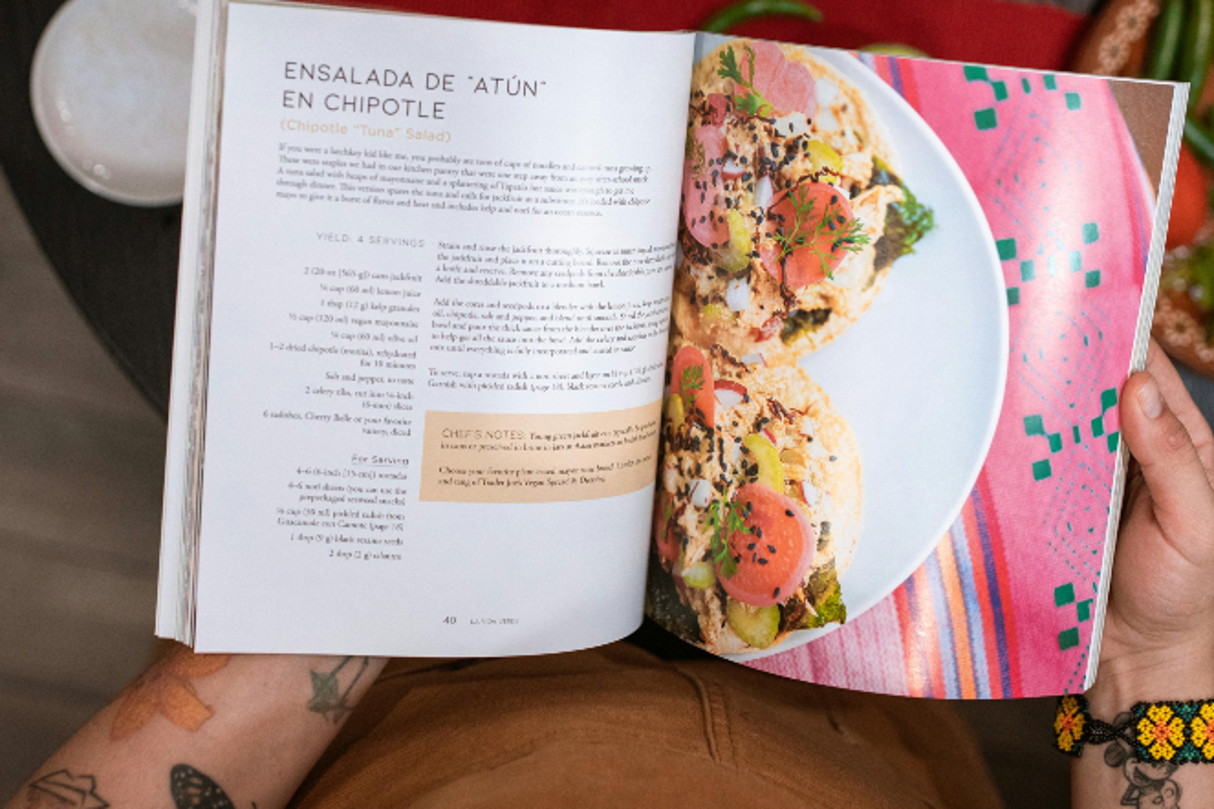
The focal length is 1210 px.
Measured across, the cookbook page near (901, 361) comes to 17.0 cm.
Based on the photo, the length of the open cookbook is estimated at 36.1 cm.
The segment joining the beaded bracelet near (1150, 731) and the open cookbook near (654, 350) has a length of 28.3 cm.
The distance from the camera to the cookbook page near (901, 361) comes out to 45.7 cm.
